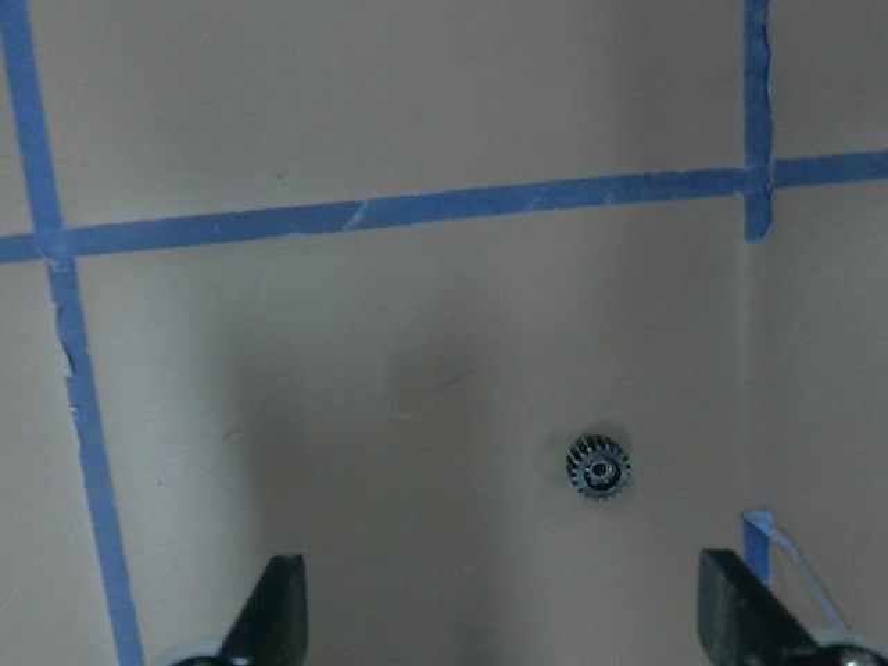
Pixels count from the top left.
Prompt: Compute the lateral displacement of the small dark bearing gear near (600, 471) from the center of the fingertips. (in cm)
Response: right: 4.2cm

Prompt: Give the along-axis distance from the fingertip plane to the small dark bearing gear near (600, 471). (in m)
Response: 0.075m

